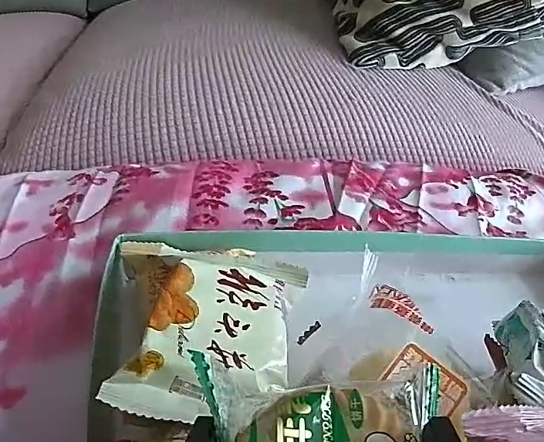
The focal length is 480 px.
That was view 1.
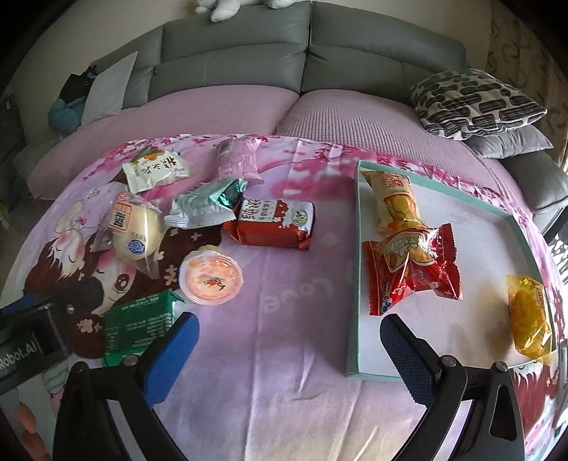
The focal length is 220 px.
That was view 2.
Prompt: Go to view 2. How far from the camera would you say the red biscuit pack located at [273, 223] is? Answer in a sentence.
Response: By my estimate, the red biscuit pack located at [273, 223] is 18.1 cm from the camera.

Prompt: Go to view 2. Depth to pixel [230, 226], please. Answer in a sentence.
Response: The camera depth at pixel [230, 226] is 17.9 cm.

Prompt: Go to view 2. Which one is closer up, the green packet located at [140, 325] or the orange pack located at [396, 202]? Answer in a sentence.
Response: The green packet located at [140, 325] and the orange pack located at [396, 202] differ in depth, and the closer of them is the green packet.

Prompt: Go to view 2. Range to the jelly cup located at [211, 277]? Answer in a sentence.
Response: The distance from the camera to the jelly cup located at [211, 277] is 15.0 cm.

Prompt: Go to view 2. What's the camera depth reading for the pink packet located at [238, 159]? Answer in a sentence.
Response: The camera depth at the pink packet located at [238, 159] is 22.9 cm.

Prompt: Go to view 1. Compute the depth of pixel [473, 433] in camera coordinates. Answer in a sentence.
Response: Looking through the camera, pixel [473, 433] is about 11.8 cm away.

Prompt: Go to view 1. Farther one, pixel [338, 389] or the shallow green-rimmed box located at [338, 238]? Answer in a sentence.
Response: Of pixel [338, 389] and the shallow green-rimmed box located at [338, 238], the one with the larger depth is the shallow green-rimmed box located at [338, 238].

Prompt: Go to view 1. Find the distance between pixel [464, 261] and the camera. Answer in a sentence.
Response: Measured from the camera, pixel [464, 261] is 27.2 cm away.

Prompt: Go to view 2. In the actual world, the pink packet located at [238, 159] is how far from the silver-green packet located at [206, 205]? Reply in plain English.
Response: Straight-line distance, the pink packet located at [238, 159] to the silver-green packet located at [206, 205]: 9.1 cm.

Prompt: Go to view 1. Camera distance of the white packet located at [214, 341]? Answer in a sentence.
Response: The camera sees the white packet located at [214, 341] at a depth of 16.3 cm.

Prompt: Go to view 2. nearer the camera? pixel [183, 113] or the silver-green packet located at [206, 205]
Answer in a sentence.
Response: Comparing pixel [183, 113] with the silver-green packet located at [206, 205], the nearer to the camera is the silver-green packet located at [206, 205].

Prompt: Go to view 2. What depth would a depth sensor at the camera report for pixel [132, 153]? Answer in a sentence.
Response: Measured from the camera, pixel [132, 153] is 31.4 cm away.

